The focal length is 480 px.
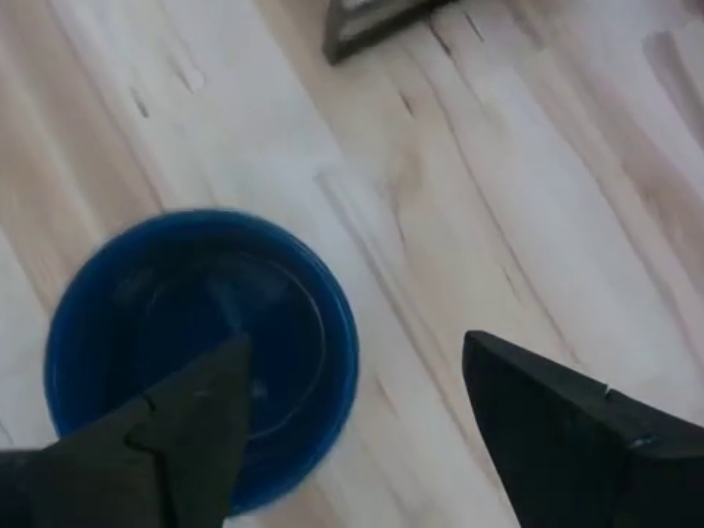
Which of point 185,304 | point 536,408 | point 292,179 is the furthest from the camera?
point 292,179

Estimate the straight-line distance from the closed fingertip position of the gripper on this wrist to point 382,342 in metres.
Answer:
0.143

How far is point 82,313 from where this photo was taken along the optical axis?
6.43 inches

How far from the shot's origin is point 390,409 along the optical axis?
0.809ft

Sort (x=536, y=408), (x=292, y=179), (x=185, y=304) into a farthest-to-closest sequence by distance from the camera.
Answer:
(x=292, y=179) > (x=185, y=304) > (x=536, y=408)

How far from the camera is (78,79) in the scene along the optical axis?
9.63 inches

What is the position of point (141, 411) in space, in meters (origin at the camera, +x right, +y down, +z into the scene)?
(-0.030, 0.021, 0.066)

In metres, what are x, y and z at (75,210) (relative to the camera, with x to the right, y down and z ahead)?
(-0.145, -0.028, 0.238)

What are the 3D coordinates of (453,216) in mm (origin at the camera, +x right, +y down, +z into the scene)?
(54, -26, 261)

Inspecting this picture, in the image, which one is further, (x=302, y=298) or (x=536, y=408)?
(x=302, y=298)

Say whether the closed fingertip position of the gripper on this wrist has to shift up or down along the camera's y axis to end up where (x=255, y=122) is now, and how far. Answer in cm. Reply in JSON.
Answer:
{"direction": "up", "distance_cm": 9.5}

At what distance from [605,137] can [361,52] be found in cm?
14.3

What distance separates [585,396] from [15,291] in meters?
0.260

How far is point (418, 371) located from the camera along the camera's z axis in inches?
9.86

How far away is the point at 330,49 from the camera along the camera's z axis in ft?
0.840

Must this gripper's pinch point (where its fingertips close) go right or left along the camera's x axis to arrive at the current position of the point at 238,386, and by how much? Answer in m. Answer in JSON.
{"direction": "left", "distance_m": 0.023}

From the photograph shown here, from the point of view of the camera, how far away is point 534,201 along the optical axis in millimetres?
267

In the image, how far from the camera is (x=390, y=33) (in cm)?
26.5

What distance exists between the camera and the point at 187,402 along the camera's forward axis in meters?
0.069

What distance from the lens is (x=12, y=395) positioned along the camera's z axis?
225 mm

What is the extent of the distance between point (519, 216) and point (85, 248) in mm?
231

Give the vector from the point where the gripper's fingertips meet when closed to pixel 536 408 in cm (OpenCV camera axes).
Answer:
(2.9, 0.5, -3.0)

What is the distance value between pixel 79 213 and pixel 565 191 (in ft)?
0.856

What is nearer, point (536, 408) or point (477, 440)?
point (536, 408)

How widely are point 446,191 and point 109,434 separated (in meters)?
0.227

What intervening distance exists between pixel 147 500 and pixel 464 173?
0.239 meters

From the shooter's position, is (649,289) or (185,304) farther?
(649,289)
